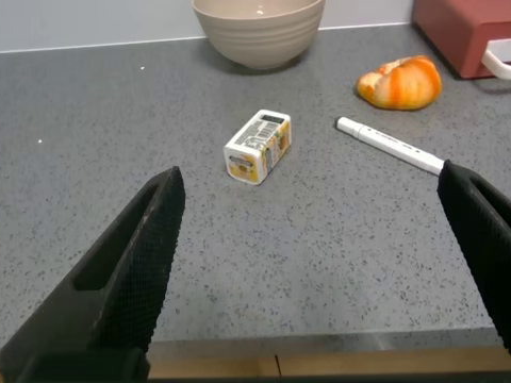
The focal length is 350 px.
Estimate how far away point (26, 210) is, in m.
0.359
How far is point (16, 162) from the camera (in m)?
0.418
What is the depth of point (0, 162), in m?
0.420
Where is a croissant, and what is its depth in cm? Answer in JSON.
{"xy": [402, 86], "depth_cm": 41.8}
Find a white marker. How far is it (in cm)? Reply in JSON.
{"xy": [362, 132], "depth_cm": 39.5}
